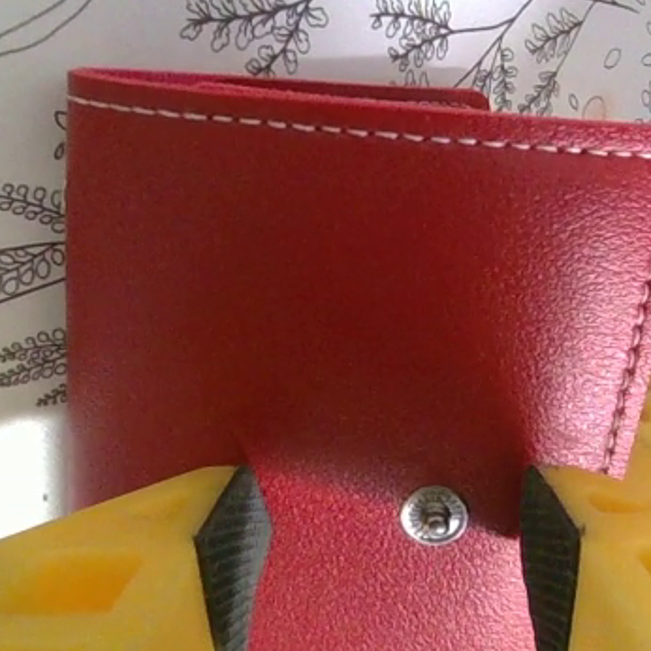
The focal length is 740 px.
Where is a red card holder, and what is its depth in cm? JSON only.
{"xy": [369, 268], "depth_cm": 8.5}
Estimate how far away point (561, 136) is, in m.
0.080
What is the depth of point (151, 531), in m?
0.073
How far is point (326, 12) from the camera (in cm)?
11.8
